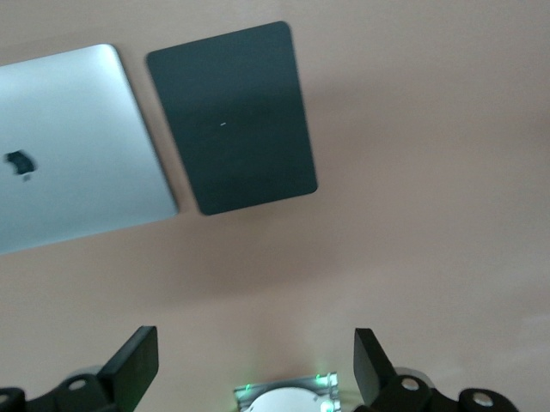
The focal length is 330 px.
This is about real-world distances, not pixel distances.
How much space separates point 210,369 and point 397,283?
36.2 cm

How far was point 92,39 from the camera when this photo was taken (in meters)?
0.351

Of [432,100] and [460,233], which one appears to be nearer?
[432,100]

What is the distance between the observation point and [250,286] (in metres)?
0.516

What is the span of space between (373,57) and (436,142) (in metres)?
0.140

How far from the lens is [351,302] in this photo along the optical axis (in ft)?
1.795

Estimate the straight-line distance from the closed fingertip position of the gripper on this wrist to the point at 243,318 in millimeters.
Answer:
402

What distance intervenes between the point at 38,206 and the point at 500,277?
0.694 meters

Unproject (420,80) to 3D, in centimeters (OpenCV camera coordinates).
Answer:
(17.0, -15.4, 39.4)

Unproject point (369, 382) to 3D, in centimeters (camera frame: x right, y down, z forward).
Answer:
(3.4, 6.3, 12.1)

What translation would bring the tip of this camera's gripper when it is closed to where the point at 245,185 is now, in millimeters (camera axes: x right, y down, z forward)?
(-32, -94, 275)

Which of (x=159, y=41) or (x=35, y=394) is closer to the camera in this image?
(x=159, y=41)

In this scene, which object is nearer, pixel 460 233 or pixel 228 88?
pixel 228 88

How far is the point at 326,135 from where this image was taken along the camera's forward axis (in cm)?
41.7

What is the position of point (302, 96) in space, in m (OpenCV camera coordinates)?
(0.030, -0.134, 0.394)

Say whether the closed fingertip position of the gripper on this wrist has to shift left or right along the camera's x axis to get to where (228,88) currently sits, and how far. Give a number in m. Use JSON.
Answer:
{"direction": "left", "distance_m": 0.047}

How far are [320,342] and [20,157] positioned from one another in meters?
0.519

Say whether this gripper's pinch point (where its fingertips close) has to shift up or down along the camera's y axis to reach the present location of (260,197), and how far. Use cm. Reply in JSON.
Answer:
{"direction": "up", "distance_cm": 7.8}

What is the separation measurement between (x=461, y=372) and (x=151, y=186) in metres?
0.671

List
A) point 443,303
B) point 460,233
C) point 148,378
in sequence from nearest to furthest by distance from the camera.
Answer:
point 148,378, point 460,233, point 443,303

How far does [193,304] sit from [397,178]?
0.360 metres

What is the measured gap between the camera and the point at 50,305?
0.507 meters

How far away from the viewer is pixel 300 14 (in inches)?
13.94

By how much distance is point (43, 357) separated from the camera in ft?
1.822

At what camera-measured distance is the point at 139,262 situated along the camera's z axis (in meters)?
0.482

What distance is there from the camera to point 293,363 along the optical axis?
0.605 m

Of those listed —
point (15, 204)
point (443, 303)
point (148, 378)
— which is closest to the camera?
point (148, 378)
